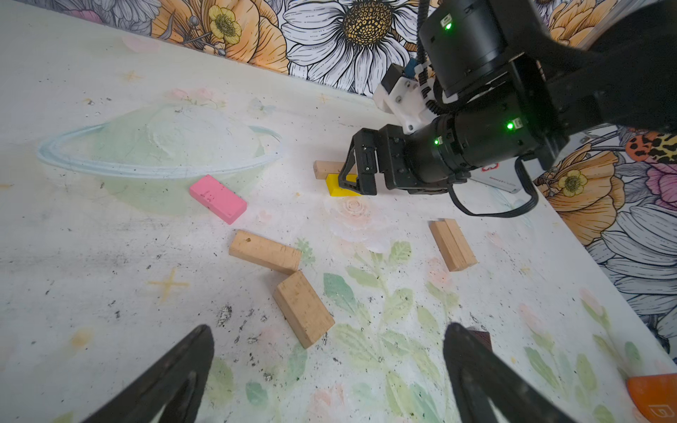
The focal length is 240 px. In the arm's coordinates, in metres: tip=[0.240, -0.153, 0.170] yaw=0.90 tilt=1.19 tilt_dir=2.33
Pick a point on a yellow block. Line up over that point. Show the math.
Yellow block: at (332, 185)
Where the gripper would land: (267, 385)
Gap right in the picture ≈ 0.056 m
Gap up in the picture ≈ 0.230 m
Picture right, in the arm's axes = (cos(yaw), sin(yaw)) = (cos(0.90), sin(0.90)) = (0.622, 0.783)
Picture up, in the arm's axes = (-sin(yaw), cos(yaw)) = (-0.783, 0.622)
Move = gap right × picture right + gap up × picture up = 0.056 × (0.622, 0.783) + 0.230 × (-0.783, 0.622) = (-0.145, 0.187) m
New position = tip + move = (0.240, -0.153) + (-0.145, 0.187) = (0.095, 0.034) m
Length of the move = √((-0.145)² + 0.187²) = 0.237 m
Already lined up (within 0.02 m)? 0.237 ≥ 0.02, so no
